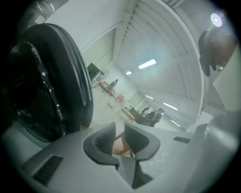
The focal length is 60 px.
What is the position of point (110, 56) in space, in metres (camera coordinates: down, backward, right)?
(-2.929, -3.875, -0.750)

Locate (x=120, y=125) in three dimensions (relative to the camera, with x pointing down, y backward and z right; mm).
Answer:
(1303, -2291, 33)

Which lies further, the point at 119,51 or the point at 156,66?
the point at 119,51

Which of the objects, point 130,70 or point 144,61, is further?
point 130,70

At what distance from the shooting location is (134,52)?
8.210ft

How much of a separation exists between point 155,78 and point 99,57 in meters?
3.383

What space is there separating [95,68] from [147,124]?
3.108 metres

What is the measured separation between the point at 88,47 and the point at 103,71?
1.945 metres

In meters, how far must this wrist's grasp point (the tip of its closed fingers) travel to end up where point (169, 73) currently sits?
2.837

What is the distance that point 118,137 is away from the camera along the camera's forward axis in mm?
928

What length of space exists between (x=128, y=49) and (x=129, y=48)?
5.43 inches

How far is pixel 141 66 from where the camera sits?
2561 millimetres

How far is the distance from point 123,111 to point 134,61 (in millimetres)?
3051

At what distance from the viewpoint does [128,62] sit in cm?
377.1

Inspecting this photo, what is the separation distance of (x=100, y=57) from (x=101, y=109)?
108.80 inches

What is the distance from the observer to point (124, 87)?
6.271 m

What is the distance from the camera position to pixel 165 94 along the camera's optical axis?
3.210 metres

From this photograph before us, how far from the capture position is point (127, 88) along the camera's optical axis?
633.5 centimetres

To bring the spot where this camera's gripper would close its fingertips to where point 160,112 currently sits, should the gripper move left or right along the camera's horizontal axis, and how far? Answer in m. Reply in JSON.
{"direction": "right", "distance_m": 1.740}

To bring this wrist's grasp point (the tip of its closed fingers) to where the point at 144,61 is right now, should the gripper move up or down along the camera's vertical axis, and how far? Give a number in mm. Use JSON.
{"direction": "up", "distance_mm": 1774}

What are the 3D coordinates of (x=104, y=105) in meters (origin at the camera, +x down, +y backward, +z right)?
(0.491, -2.674, -0.763)

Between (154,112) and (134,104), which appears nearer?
(154,112)

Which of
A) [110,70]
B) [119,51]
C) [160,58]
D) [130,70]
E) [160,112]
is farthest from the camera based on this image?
[110,70]

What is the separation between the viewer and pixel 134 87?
6.499 metres

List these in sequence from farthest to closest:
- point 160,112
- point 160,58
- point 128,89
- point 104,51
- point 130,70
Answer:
point 128,89, point 130,70, point 104,51, point 160,112, point 160,58

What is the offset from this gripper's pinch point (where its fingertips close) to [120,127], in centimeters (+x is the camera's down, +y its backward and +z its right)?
(128.0, -204.7, 3.9)

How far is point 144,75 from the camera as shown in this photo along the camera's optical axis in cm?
361.2
